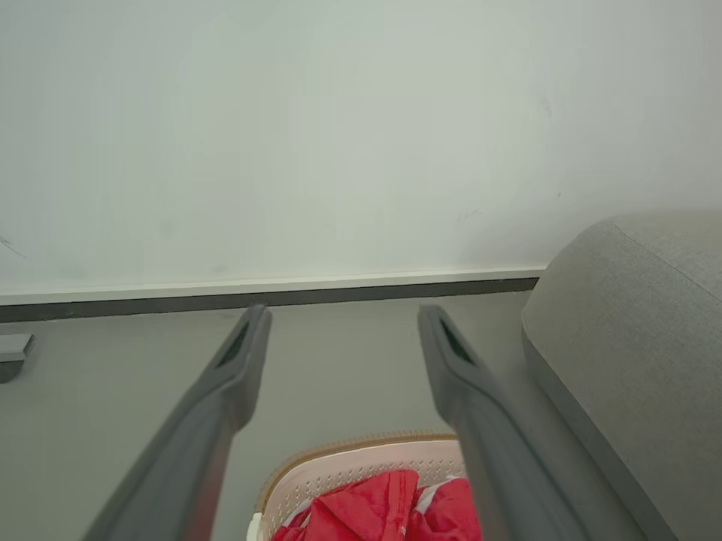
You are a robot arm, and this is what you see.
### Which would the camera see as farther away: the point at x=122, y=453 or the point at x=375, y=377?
the point at x=375, y=377

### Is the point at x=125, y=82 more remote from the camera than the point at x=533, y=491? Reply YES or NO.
YES

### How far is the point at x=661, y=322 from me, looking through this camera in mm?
437 mm

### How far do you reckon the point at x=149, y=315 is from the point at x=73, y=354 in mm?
144 mm

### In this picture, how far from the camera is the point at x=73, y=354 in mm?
606 mm

